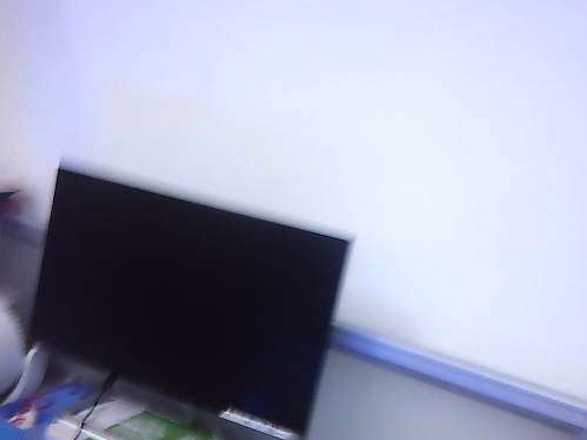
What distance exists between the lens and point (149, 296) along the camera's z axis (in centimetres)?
89.1

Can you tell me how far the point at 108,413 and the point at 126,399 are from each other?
0.066 metres

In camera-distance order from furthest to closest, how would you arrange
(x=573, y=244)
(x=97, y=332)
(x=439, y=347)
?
(x=97, y=332) > (x=439, y=347) > (x=573, y=244)

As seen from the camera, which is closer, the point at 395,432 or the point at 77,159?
the point at 395,432

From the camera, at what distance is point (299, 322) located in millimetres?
788

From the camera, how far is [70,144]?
1.083 meters

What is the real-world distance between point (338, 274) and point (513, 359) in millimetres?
288

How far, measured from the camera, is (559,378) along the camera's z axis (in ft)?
2.437

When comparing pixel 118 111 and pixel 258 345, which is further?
pixel 118 111

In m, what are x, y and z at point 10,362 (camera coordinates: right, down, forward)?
(-0.514, 0.261, 1.007)

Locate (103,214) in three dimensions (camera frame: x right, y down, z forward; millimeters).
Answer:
(-316, -9, 922)

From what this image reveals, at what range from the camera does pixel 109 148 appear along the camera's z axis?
104.6cm

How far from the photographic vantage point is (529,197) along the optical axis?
750mm

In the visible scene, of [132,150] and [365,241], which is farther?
[132,150]

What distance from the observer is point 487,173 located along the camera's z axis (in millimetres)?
771

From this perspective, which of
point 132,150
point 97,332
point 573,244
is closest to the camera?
point 573,244

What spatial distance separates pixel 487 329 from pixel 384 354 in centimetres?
15.9

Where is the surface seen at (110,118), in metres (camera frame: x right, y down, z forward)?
(-0.342, -0.190, 1.042)

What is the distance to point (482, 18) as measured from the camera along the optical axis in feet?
2.517

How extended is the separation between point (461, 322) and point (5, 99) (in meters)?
0.991

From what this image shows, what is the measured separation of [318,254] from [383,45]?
1.105 ft

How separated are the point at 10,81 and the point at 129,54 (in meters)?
0.298

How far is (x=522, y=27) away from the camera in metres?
0.746
